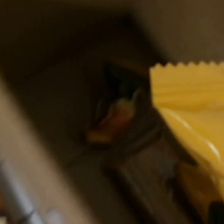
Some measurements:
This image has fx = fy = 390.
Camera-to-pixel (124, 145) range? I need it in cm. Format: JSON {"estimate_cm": 35.2}
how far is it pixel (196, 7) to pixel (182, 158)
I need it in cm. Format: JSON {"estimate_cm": 13.4}
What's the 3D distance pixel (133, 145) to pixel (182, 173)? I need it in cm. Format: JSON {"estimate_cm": 5.0}
